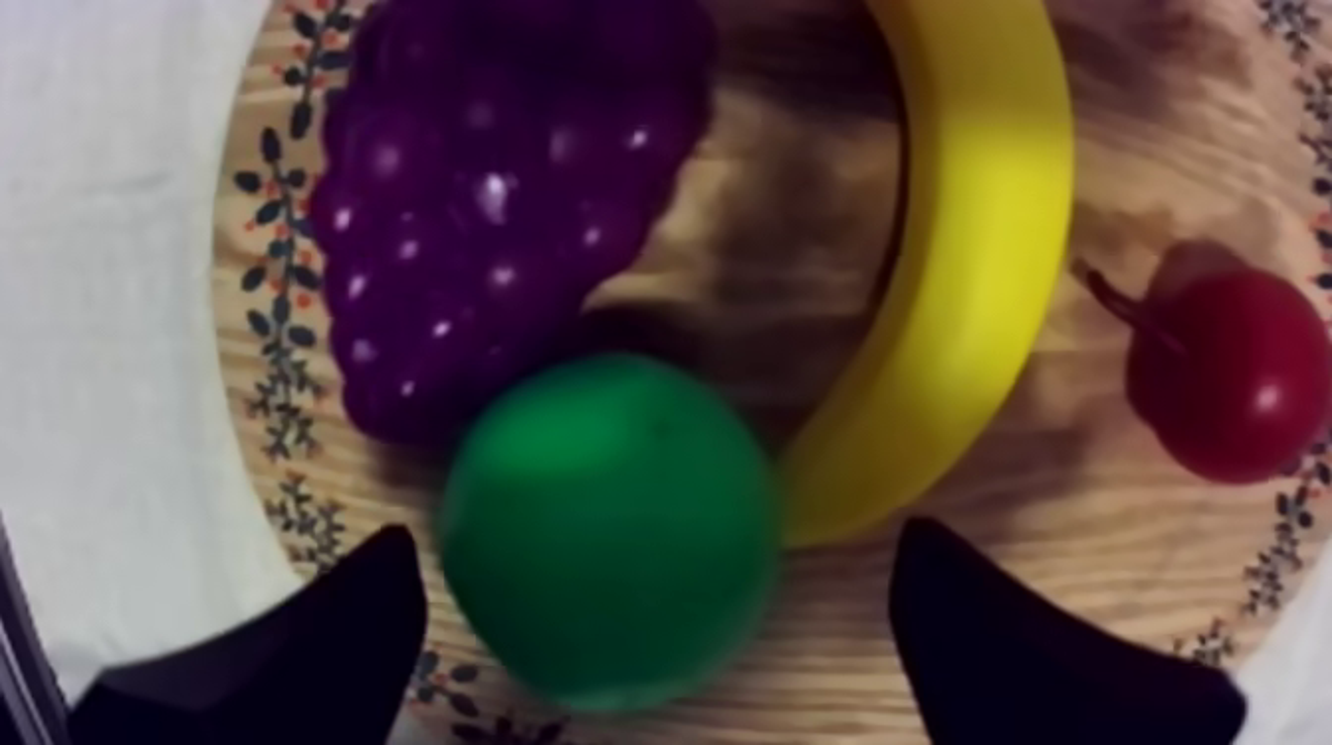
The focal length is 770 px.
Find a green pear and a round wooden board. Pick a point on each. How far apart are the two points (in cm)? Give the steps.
Green pear: pixel (605, 528), depth: about 11.2 cm
Round wooden board: pixel (1031, 486), depth: about 16.7 cm
Offset in the image plane: about 9.3 cm
Depth offset = 16.7 - 11.2 = 5.5 cm
Straight-line distance = sqrt(offset in the image plane^2 + depth offset^2) = sqrt(9.3^2 + 5.5^2) = 10.8 cm
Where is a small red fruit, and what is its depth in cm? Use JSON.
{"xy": [1233, 373], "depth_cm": 12.4}
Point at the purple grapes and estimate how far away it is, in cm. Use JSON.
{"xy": [496, 187], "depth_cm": 11.4}
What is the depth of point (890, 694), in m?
0.18
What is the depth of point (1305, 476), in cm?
15.7
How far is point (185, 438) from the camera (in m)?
0.17
